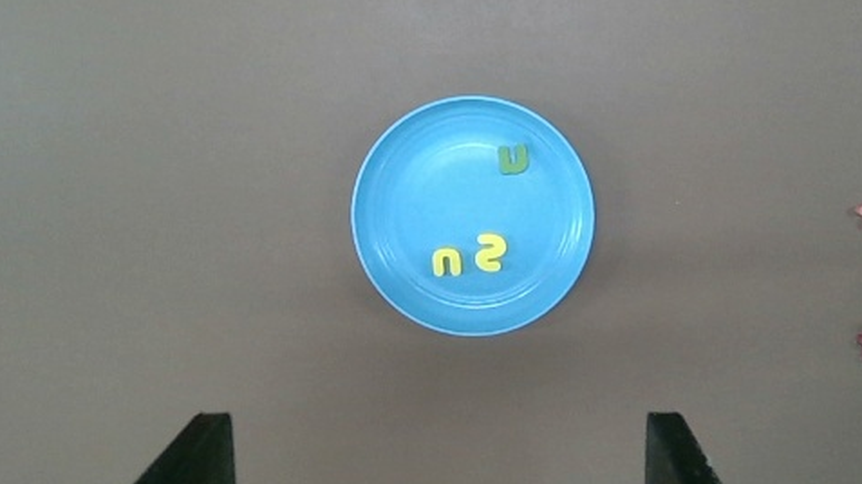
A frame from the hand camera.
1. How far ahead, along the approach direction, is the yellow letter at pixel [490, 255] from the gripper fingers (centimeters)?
The yellow letter at pixel [490, 255] is 41.7 centimeters ahead.
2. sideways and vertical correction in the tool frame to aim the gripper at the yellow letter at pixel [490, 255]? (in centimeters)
The sideways and vertical offset from the gripper's axis to the yellow letter at pixel [490, 255] is 1.3 centimeters to the right and 5.1 centimeters down.
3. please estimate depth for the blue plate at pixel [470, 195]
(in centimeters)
58.6 centimeters or so.
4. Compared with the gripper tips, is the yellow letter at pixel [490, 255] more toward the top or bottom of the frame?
The yellow letter at pixel [490, 255] is closer to the top edge than the gripper tips.
